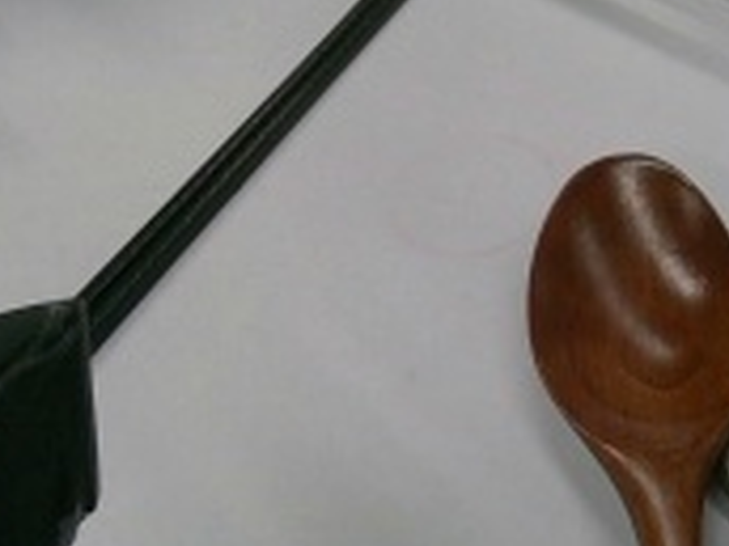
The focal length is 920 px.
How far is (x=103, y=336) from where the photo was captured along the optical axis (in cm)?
21.0

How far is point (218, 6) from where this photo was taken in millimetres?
292

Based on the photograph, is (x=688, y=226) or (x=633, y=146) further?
(x=633, y=146)

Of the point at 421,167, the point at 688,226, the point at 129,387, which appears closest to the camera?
the point at 688,226

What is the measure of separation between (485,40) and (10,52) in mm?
154

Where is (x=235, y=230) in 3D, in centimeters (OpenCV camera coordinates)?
(-3.0, -1.0, 22.3)

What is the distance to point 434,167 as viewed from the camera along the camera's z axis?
0.223 m

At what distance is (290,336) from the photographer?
199 mm

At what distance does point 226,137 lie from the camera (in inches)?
9.74

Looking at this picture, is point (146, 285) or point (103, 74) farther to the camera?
point (103, 74)

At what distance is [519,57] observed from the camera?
243 mm

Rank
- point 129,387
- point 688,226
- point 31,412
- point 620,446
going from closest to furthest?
point 31,412 → point 620,446 → point 688,226 → point 129,387

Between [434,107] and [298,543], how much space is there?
119 mm

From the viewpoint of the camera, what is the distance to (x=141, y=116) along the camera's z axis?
26.2cm

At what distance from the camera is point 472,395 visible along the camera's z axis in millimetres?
178

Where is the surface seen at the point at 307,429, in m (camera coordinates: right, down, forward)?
(-0.011, 0.031, 0.183)

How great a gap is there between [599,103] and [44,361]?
0.577 feet

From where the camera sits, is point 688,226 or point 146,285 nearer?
point 688,226

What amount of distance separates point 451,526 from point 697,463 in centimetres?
4.4

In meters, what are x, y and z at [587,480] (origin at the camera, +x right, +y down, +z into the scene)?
(0.040, 0.037, 0.162)

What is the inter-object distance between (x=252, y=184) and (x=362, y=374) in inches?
2.70

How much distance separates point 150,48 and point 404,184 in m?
0.109

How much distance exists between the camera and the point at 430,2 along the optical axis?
0.268 m
